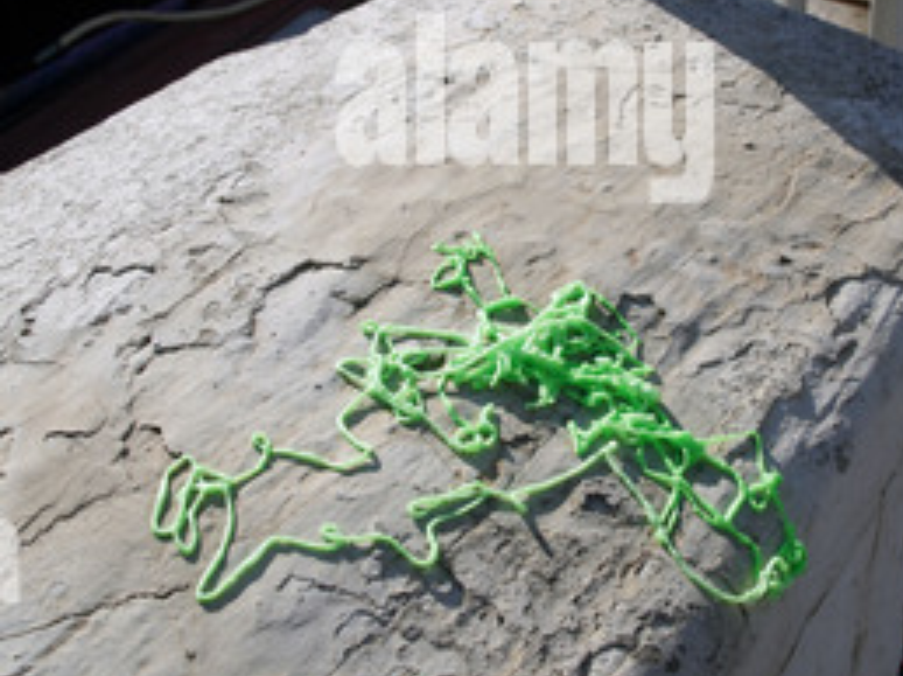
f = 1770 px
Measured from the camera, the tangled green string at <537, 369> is 31.3 inches away.
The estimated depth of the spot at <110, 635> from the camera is 28.8 inches.
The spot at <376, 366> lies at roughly 31.4 inches from the camera.
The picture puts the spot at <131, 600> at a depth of 29.1 inches.
